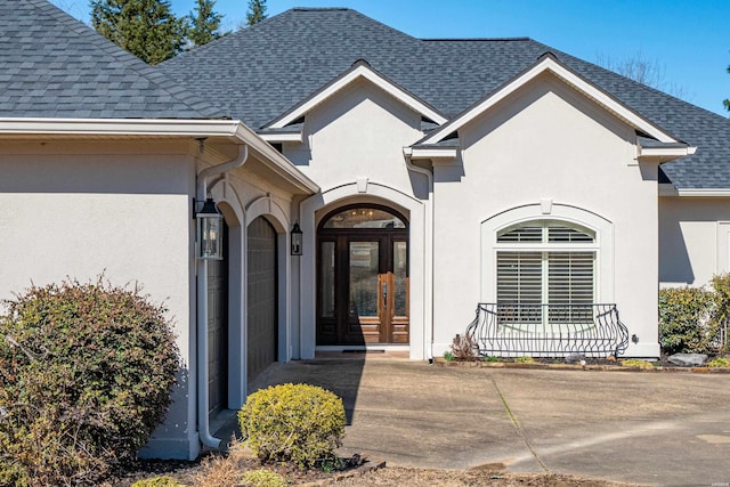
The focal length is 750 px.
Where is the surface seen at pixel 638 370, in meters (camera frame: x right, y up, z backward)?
(4.61, -2.14, -12.65)

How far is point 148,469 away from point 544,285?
28.6ft

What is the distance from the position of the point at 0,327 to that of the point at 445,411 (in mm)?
5398

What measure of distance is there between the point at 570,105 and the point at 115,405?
10150 millimetres

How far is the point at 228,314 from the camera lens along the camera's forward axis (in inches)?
356

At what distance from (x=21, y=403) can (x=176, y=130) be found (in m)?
2.53

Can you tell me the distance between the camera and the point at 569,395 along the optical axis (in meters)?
10.5

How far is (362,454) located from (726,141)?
40.2 ft

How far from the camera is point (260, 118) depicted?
14.9 meters

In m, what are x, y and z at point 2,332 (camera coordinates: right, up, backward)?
(-2.83, -0.70, -5.86)

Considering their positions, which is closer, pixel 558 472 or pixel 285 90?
pixel 558 472

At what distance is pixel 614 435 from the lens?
8195mm

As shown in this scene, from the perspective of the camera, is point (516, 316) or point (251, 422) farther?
point (516, 316)

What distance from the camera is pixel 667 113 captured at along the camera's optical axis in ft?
54.7

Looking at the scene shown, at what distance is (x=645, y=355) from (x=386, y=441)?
728 centimetres

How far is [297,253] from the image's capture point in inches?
539

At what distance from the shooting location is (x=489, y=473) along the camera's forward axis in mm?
6668

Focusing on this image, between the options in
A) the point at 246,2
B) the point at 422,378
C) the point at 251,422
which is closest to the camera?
the point at 251,422

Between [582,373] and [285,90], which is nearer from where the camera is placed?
[582,373]

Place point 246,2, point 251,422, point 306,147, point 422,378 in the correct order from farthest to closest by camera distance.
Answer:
point 246,2
point 306,147
point 422,378
point 251,422

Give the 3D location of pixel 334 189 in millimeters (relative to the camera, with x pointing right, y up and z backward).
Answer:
(-560, 994, -13906)

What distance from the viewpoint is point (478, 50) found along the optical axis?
17594mm

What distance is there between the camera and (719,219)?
48.5 feet
